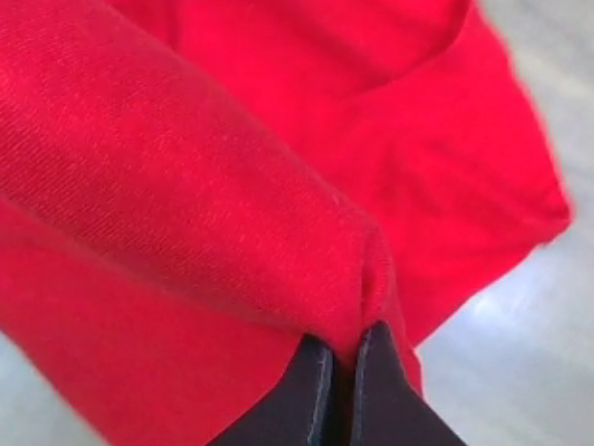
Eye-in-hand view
Query: Tell me the distance from the viewpoint to point 491,166. I need it in inches.
Result: 10.8
Query: Tell me the distance from the viewpoint to point 437,37. I need it in inches.
Result: 10.9
Query: Tell me the distance from the viewpoint to point 585,420. I need it in inches.
Result: 11.3
Query: Tell me the distance from the viewpoint to point 306,247. I need it in inches.
Result: 5.2
Query: Tell me the distance from the viewpoint to point 162,189. I need it in inches.
Result: 4.8
Query: Tell me the distance from the viewpoint to point 97,83. I need it in inches.
Result: 4.7
